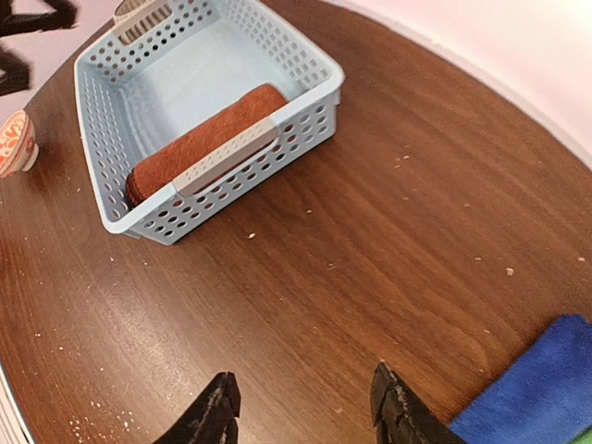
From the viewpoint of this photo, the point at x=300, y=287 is 0.248 metres away.
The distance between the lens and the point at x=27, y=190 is 0.354 metres.
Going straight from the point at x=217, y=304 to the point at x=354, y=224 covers 0.134 metres.
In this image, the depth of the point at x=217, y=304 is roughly 0.254 metres.
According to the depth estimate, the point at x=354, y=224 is 0.257 metres from the camera.
